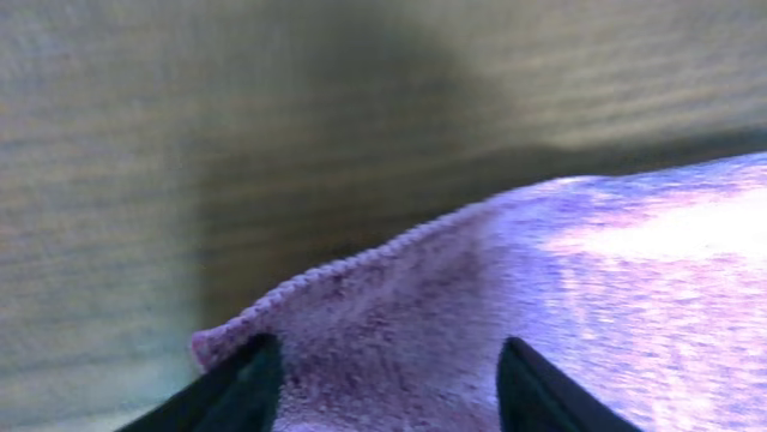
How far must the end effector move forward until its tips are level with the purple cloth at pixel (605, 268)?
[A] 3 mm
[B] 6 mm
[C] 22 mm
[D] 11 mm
[C]
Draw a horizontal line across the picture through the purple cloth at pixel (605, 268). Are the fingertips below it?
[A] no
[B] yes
[B]
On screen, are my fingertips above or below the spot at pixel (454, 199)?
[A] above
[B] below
[B]
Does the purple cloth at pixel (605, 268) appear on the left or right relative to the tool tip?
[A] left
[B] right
[B]
